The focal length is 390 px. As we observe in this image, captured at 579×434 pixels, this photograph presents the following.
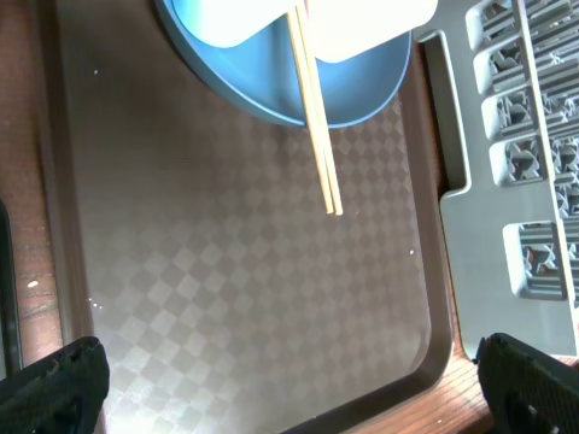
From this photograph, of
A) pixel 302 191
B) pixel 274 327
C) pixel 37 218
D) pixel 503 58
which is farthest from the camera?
pixel 503 58

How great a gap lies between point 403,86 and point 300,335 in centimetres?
24.3

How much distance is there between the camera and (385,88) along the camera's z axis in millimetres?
289

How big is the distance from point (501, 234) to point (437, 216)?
0.056 metres

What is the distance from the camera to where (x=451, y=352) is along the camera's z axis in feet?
1.144

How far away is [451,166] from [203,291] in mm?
260

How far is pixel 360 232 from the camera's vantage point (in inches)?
12.68

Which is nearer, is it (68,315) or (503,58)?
(68,315)

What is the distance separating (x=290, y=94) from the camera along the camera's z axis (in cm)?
29.4

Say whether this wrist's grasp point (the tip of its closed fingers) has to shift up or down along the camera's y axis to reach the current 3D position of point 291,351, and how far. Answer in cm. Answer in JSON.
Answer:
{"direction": "down", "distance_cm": 6.2}

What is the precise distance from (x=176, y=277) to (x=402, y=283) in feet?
0.647

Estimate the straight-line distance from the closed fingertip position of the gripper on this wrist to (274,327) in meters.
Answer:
0.183

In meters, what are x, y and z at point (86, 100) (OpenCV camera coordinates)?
(-0.117, -0.067, 0.224)

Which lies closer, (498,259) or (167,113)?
(167,113)

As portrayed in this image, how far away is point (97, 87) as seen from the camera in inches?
8.94

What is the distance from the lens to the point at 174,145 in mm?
248

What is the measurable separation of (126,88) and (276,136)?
0.106 m

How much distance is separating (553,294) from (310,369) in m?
0.202

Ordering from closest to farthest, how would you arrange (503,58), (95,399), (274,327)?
1. (95,399)
2. (274,327)
3. (503,58)

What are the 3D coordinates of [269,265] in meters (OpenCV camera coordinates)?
(-0.014, 0.034, 0.276)

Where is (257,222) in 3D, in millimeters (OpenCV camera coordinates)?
(-22, 4, 274)

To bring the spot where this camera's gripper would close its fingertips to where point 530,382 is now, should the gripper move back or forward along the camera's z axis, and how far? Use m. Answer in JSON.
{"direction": "back", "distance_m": 0.022}

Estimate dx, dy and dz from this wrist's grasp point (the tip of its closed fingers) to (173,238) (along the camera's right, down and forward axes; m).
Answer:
(-0.071, -0.021, 0.147)

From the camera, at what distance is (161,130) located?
24.5 cm

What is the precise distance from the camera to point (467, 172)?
35.1 centimetres

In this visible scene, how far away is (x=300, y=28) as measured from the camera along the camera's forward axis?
259 mm
